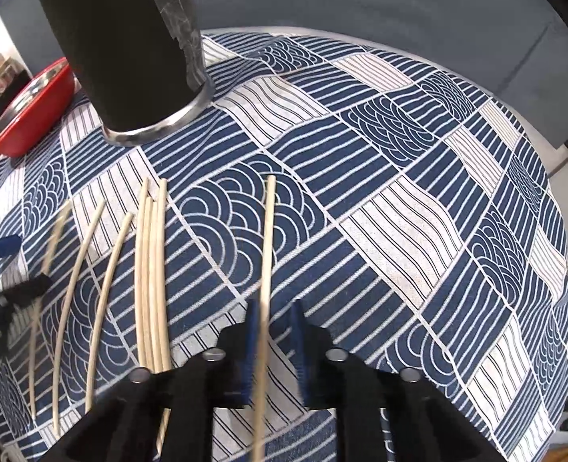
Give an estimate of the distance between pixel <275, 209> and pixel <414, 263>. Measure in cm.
10
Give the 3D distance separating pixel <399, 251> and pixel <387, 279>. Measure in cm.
2
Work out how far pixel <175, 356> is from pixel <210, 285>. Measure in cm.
5
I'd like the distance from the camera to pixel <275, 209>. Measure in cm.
15
